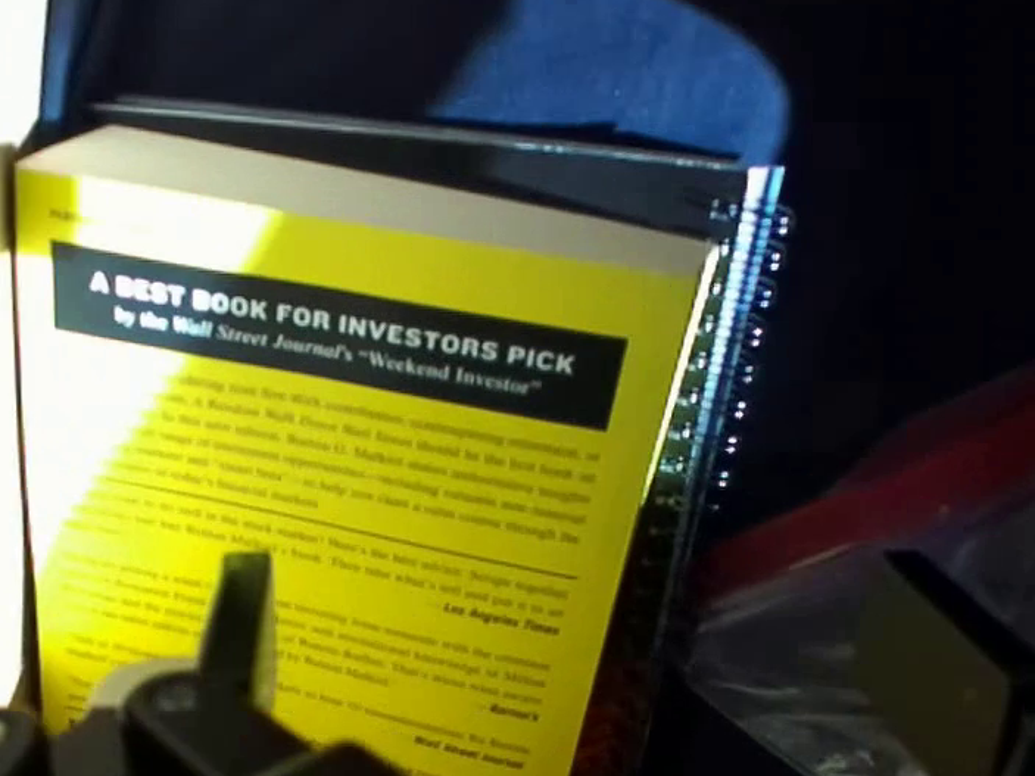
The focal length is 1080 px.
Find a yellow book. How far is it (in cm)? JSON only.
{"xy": [348, 357], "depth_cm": 22.3}
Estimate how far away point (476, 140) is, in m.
0.235
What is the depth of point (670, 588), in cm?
26.2
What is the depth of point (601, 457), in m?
0.221
